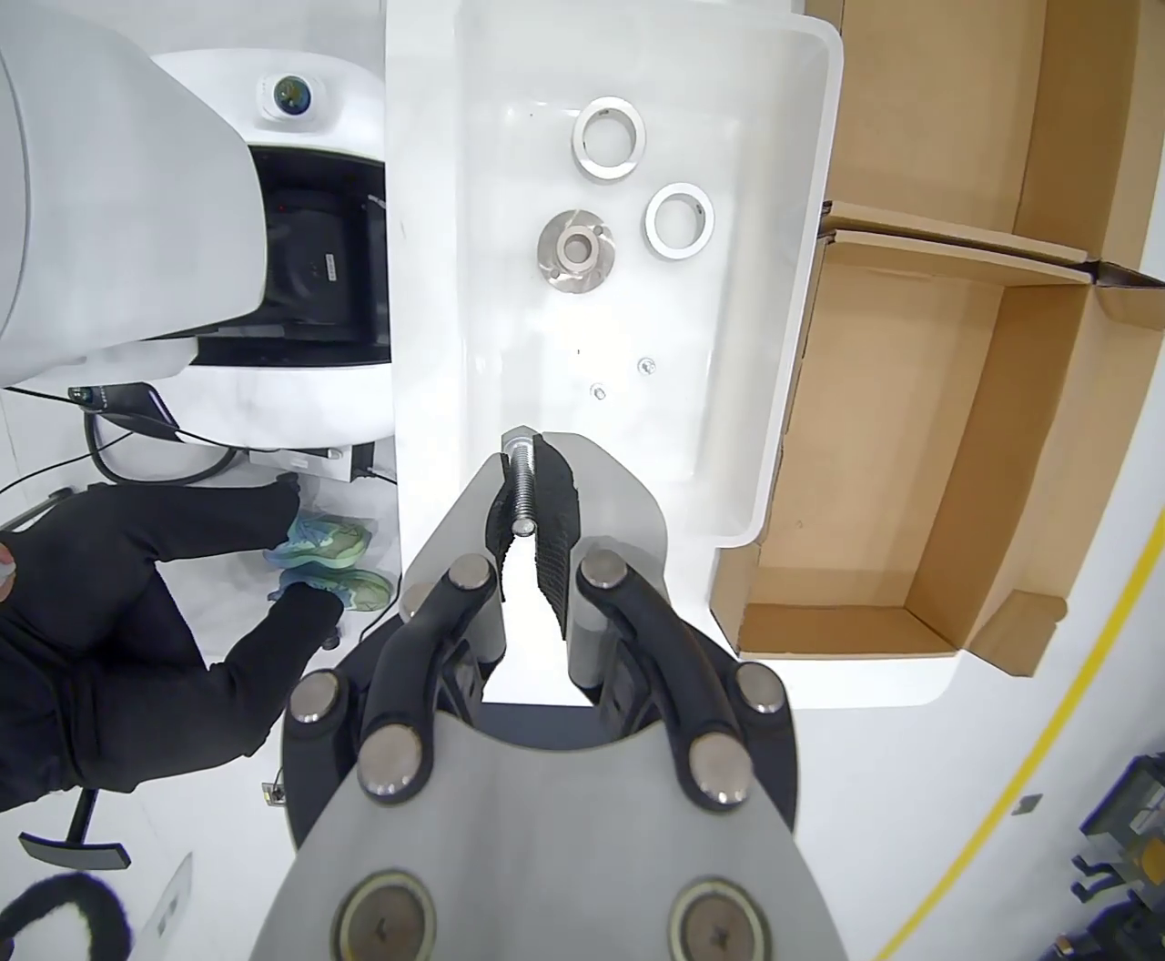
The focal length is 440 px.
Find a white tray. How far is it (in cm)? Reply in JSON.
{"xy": [783, 301], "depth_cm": 25.0}
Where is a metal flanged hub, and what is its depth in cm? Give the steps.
Location: (575, 250)
Endpoints: (536, 252), (614, 252)
Size in the image = 614 − 536 = 78 px
True size ≈ 5.7 cm
Depth = focal length × true size ÷ size in the image = 440 × 5.7 ÷ 78 = 32.2 cm
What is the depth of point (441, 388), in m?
0.353
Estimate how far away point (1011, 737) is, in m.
1.460
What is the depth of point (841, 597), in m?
0.414
